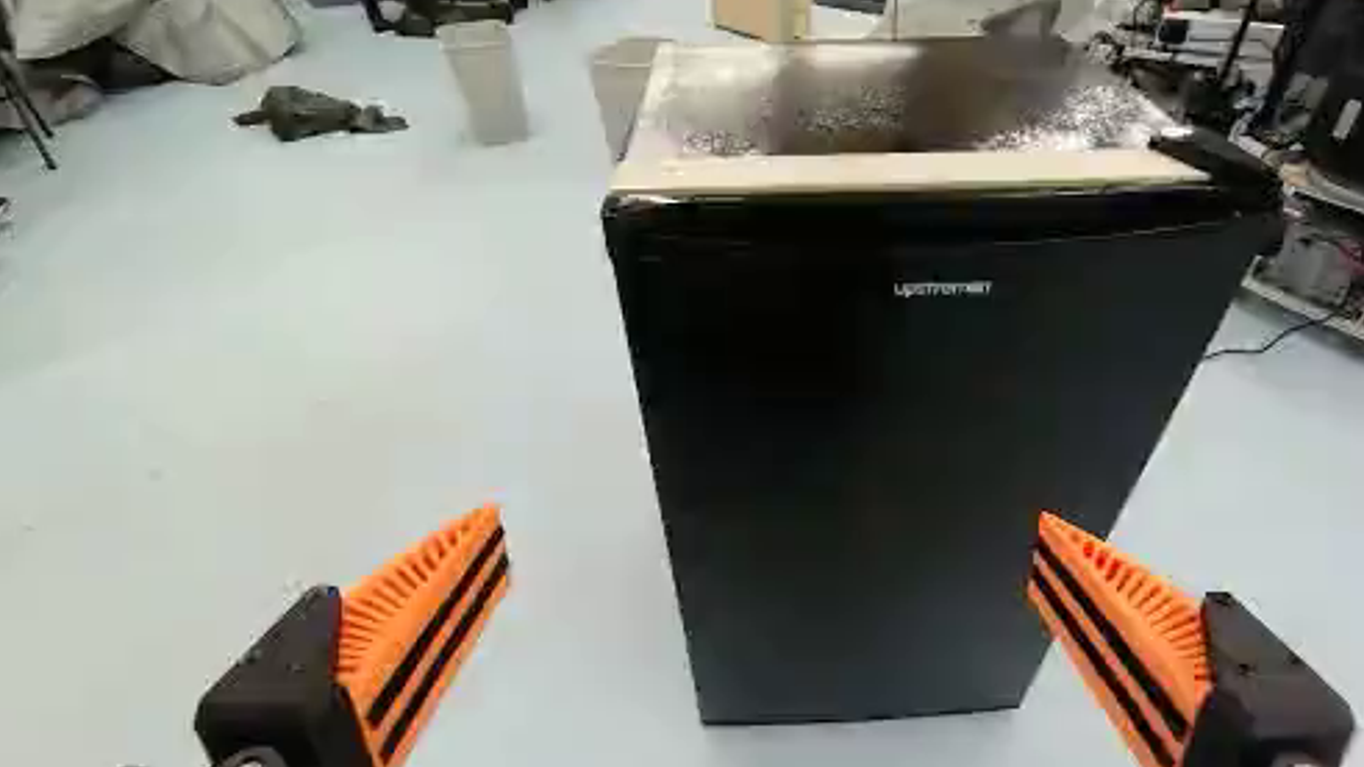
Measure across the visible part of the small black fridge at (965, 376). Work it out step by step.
True size ≈ 45.6 cm
Edge pixels: (638, 389), (1196, 367)
Apparent size = √((1196 - 638)² + (389 - 367)²) = 558 px
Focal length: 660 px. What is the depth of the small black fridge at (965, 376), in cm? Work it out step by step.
Depth = focal length · true size / apparent size = 660 · 45.6 / 558 = 53.9 cm
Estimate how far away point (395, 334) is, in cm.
163.1
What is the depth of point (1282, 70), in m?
2.438
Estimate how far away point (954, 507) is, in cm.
64.5
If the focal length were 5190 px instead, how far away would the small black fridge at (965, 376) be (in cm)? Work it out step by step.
Depth = focal length · true size / apparent size = 5190 · 45.6 / 558 = 424.1 cm
